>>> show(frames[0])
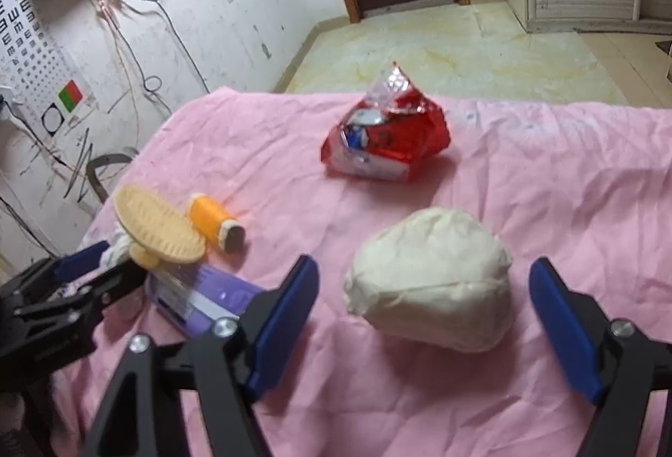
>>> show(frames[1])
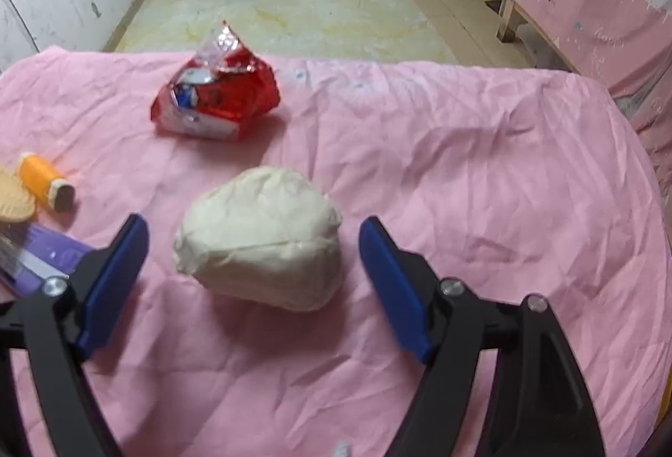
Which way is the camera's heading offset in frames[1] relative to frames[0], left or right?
right

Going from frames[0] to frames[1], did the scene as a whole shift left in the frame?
yes

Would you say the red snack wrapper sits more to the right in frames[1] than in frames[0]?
no

